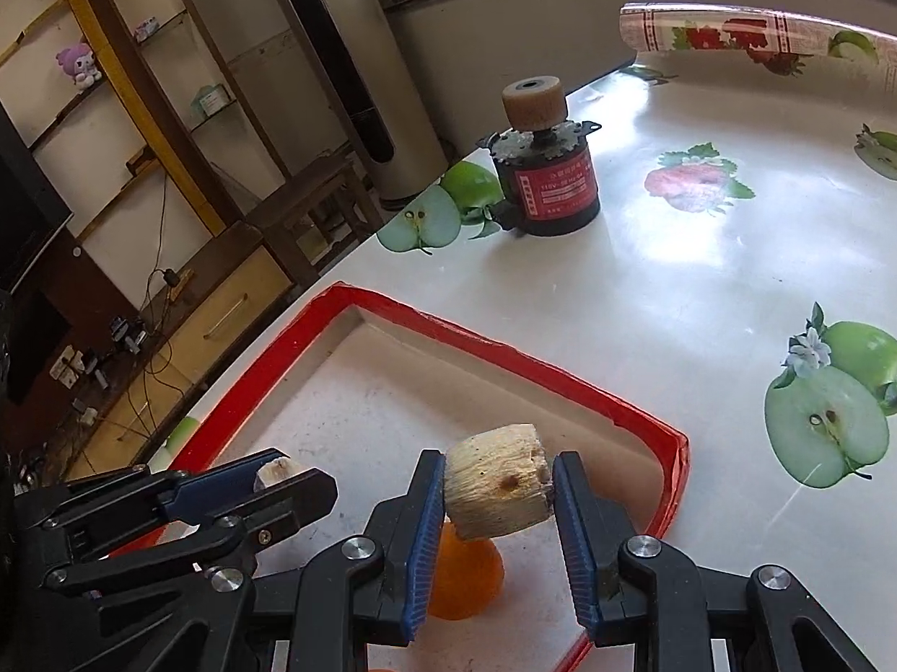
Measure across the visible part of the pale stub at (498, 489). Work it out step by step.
Physical size ~ 2.9 cm
Edge pixels: (480, 433), (512, 533)
Apparent size = sqrt((512 - 480)**2 + (533 - 433)**2) = 105 px
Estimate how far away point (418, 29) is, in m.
1.488
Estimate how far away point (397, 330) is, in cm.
22.7
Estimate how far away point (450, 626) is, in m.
0.137
